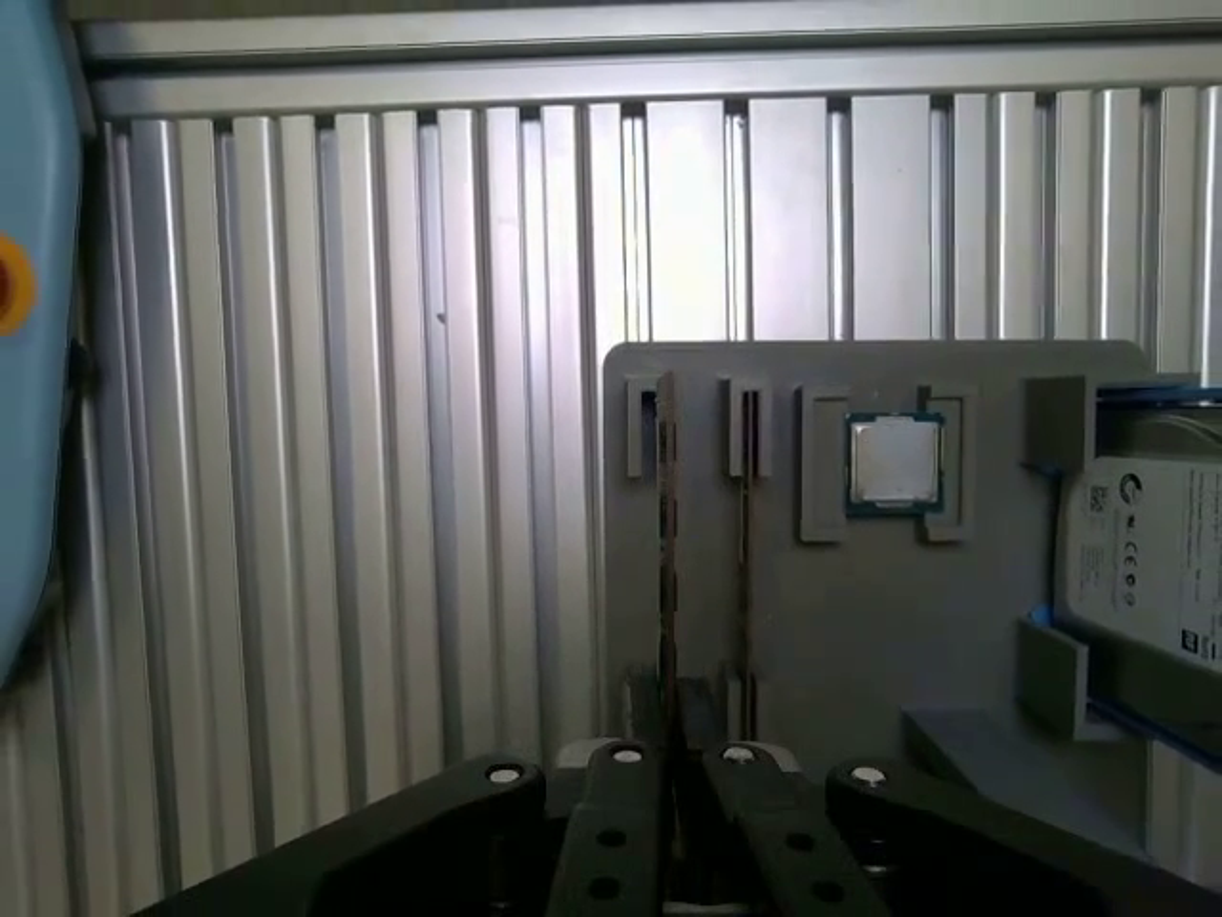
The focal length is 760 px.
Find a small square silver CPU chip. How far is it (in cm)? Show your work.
Pixel: (892, 447)
Opposite edges: (894, 413), (894, 512)
Size in pixels = 512 − 413 = 99 px
Actual size ≈ 3.7 cm
Distance from the camera = focal length × actual size ÷ size in pixels = 760 × 3.7 ÷ 99 = 28.4 cm
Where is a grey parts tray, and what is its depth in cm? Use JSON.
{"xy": [884, 619], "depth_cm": 29.0}
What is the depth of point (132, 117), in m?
0.29
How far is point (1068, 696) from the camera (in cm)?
25.8
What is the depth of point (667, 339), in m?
0.29
